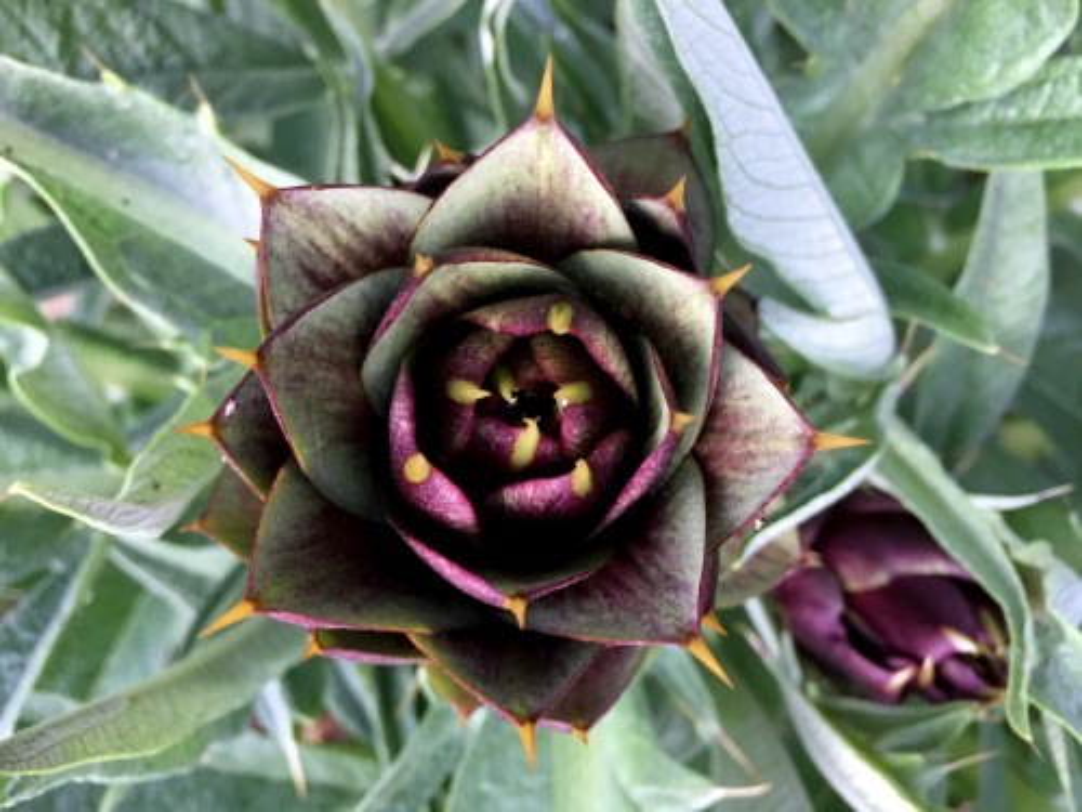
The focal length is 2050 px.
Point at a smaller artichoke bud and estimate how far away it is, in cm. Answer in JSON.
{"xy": [892, 607], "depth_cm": 35.8}
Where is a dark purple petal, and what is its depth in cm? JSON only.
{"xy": [332, 390], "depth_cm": 29.2}
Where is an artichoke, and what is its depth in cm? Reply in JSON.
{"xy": [496, 423], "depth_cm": 29.5}
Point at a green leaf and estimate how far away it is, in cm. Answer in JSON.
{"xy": [966, 548], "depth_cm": 33.3}
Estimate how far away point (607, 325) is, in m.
0.29
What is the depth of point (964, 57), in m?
0.35
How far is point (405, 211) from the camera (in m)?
0.30
